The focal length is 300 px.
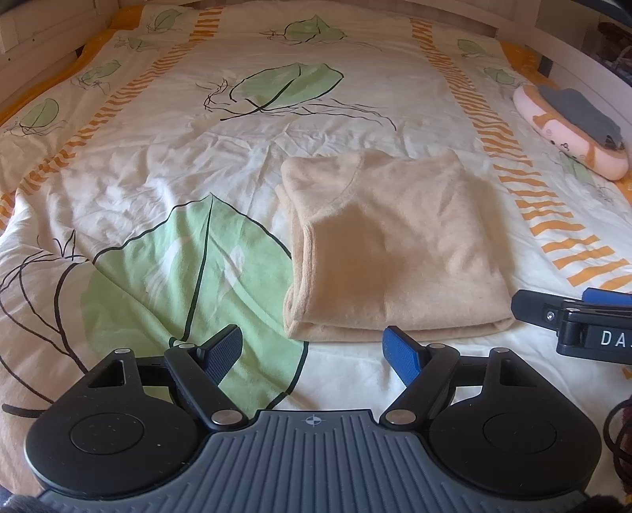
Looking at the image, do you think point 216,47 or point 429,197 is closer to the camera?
point 429,197

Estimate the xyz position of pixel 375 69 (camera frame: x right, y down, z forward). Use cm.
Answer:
(15.2, -47.6, 59.2)

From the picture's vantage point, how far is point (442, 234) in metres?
0.25

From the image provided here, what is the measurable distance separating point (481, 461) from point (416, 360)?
0.204 feet

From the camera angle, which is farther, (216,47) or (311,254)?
(216,47)

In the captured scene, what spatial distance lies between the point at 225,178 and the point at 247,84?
0.35 metres

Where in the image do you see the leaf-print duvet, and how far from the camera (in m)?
(158, 158), 0.375 m

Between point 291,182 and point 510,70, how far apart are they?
1.08 metres

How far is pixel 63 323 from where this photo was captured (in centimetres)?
15.7

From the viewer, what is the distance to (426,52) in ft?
2.51

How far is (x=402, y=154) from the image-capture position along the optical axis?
37.4cm

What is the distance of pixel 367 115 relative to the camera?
0.44 metres

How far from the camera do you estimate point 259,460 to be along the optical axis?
0.156ft

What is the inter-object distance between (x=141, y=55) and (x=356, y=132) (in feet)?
2.79

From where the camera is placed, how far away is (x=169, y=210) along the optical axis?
0.31 m

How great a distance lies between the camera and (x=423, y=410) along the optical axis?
2.45 inches

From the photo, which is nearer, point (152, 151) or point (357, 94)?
point (152, 151)

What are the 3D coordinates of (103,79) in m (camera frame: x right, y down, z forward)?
(-0.617, -0.545, 0.566)
